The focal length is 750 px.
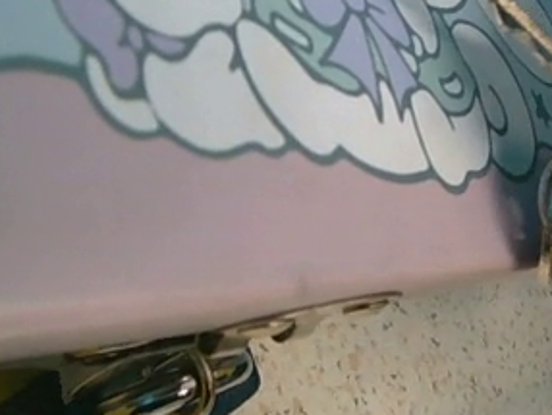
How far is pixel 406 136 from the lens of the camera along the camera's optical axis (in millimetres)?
70

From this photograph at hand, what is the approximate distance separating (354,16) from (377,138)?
12mm

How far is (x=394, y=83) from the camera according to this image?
71 mm

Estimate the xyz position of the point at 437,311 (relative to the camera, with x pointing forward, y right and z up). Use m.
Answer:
(0.217, 0.046, -0.030)

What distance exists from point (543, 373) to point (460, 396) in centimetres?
6.2

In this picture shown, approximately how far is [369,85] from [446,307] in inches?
6.52

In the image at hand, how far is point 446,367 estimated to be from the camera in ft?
0.70

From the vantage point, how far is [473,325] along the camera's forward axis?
0.763 ft

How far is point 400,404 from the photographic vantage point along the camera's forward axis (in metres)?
0.19

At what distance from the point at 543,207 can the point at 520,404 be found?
0.17 metres

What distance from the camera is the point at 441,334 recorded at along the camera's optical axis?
0.21m

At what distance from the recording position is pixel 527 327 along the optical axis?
26.2cm

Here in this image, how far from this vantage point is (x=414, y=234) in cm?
6.8

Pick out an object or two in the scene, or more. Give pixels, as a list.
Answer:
- padlock (157, 385)
- key (543, 41)
- metal hasp (307, 321)

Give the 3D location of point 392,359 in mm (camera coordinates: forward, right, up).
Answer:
(193, 30, -38)
